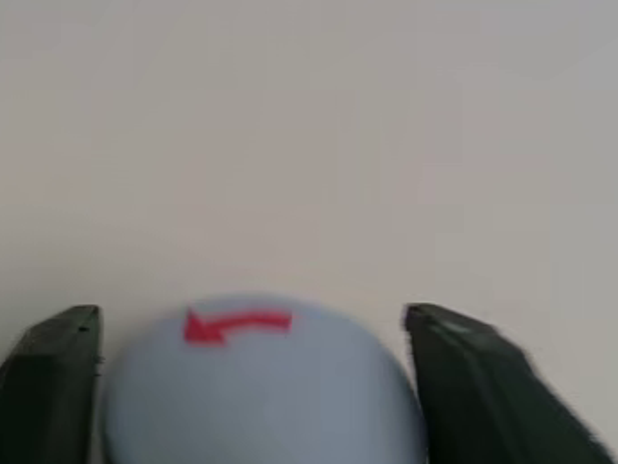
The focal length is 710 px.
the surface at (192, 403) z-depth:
10.4 centimetres.
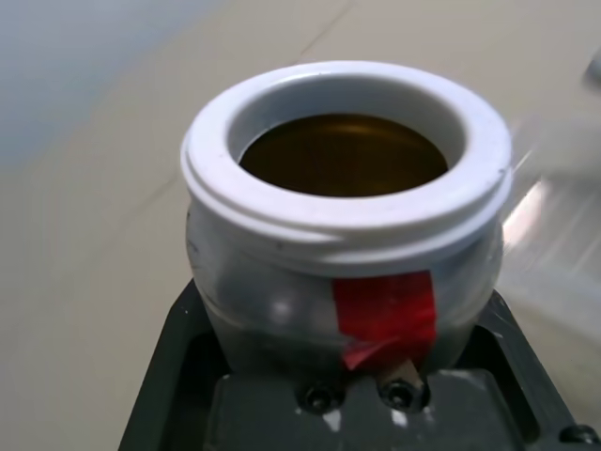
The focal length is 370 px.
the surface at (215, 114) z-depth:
7.0 centimetres.
